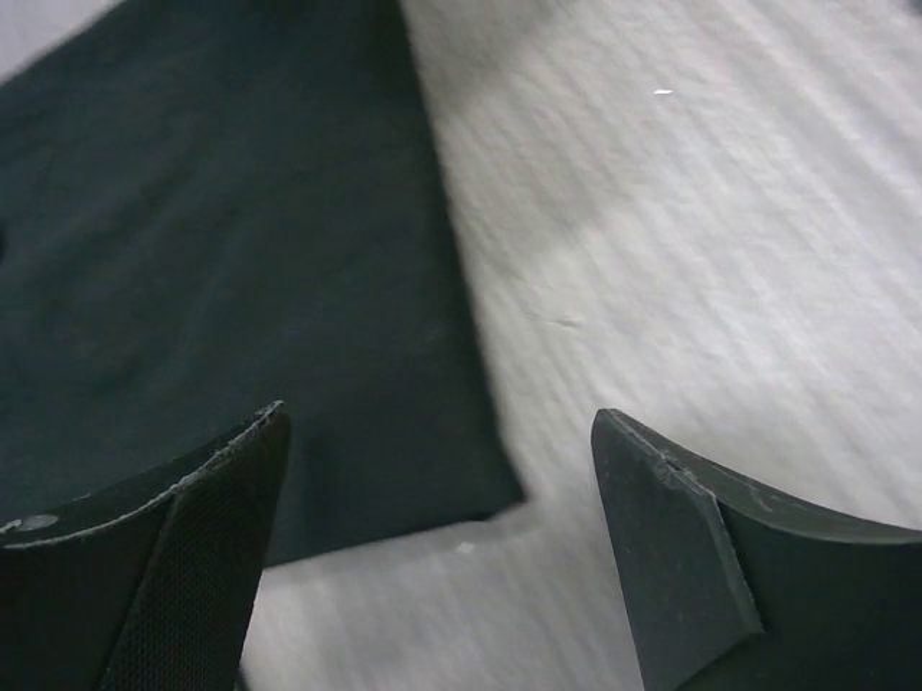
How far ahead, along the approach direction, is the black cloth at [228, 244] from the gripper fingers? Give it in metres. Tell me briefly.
The gripper's remaining advance to be level with the black cloth at [228, 244] is 0.082 metres.
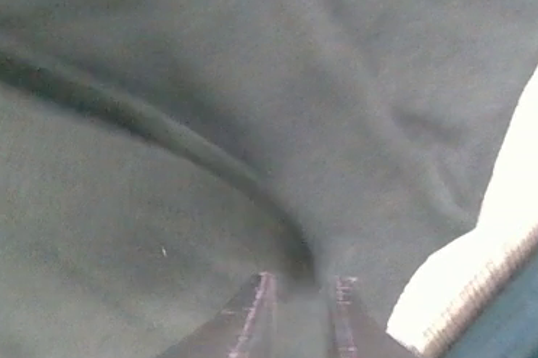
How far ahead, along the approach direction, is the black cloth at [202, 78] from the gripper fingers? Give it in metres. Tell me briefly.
The gripper's remaining advance to be level with the black cloth at [202, 78] is 0.054 metres.
